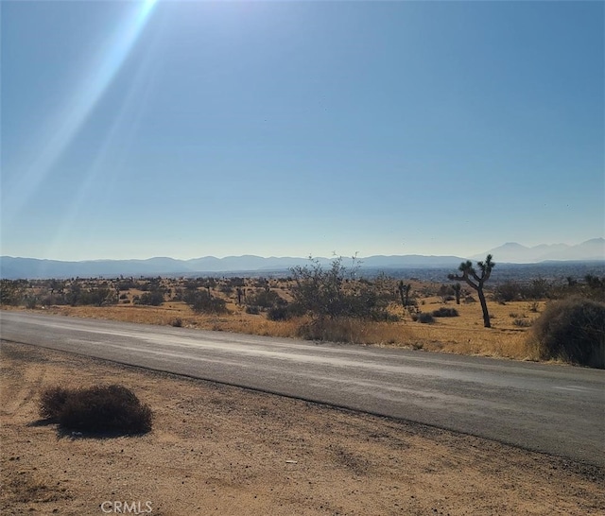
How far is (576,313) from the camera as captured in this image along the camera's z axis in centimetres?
1498

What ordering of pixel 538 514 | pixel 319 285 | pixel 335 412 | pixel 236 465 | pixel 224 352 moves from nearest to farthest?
pixel 538 514
pixel 236 465
pixel 335 412
pixel 224 352
pixel 319 285

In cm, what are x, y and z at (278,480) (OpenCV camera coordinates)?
(-27, 246, 583)

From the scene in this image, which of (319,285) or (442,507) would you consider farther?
(319,285)

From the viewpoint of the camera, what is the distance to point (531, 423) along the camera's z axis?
7965mm

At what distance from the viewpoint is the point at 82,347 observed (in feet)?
59.6

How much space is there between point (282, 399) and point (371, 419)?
217 cm

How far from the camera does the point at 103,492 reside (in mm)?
5453

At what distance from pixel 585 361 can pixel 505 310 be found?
30.8 metres

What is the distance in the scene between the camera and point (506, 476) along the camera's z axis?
595 cm

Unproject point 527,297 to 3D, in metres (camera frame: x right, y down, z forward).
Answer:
(23.41, 4.07, 54.72)

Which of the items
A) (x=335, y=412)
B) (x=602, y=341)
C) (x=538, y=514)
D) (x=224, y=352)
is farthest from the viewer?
(x=224, y=352)

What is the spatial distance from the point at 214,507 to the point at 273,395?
17.2ft

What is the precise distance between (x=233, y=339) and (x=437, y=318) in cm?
2209

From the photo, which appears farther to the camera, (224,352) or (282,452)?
(224,352)

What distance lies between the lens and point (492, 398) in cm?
965

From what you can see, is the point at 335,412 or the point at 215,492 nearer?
the point at 215,492

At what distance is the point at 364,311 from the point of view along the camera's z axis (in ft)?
80.5

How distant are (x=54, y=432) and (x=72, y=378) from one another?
195 inches

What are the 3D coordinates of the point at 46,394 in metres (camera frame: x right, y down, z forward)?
(-4.37, 2.33, 9.00)

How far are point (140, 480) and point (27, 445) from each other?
2.43m

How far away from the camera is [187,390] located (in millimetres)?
10961

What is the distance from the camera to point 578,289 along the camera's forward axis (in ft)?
99.5
